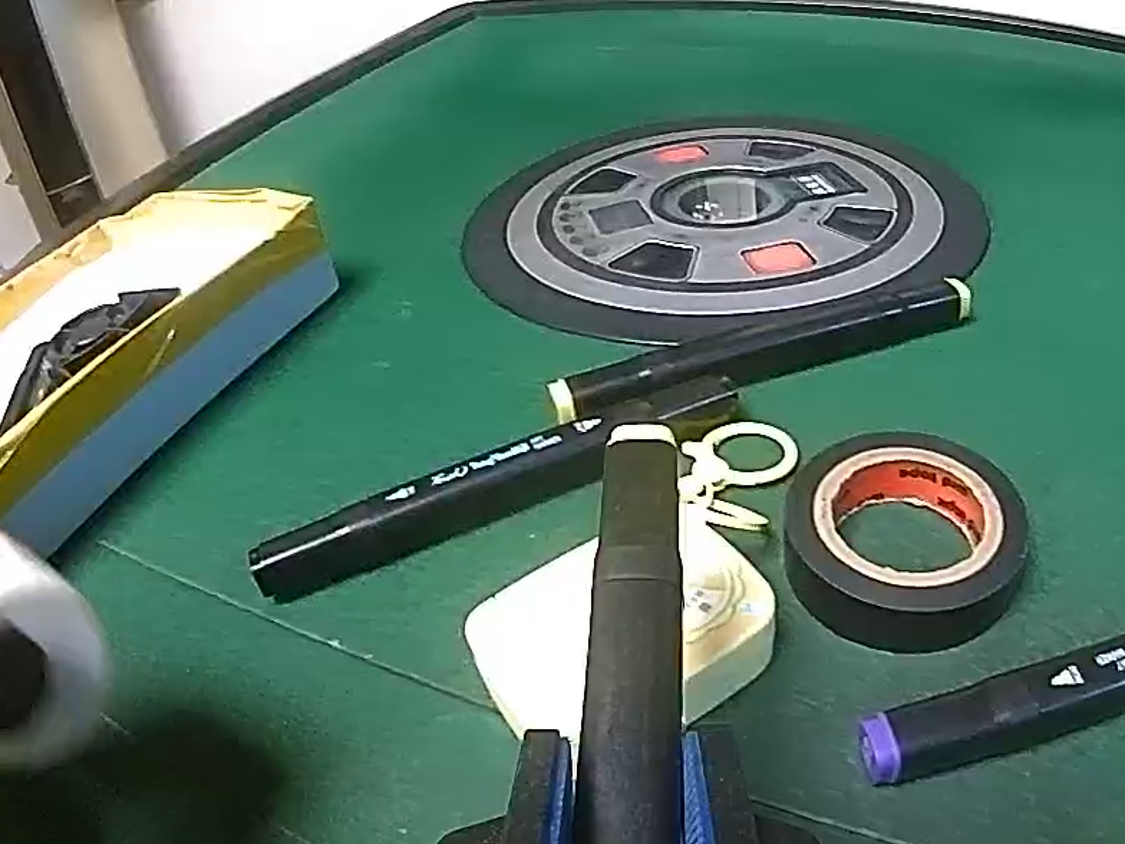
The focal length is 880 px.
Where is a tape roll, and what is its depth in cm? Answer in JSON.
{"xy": [888, 607], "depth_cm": 17.4}
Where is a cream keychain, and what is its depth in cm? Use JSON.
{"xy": [530, 635], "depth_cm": 17.5}
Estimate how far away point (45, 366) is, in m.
0.32
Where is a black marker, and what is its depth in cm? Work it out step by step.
Pixel: (521, 472)
Edges: (253, 579), (732, 387)
Size in pixels = sqrt((732 - 253)**2 + (579 - 387)**2) = 516 px
Real size ~ 13.6 cm
Distance = focal length * real size / size in pixels = 880 * 13.6 / 516 = 23.2 cm
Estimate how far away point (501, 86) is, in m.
0.52
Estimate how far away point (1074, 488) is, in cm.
20.9
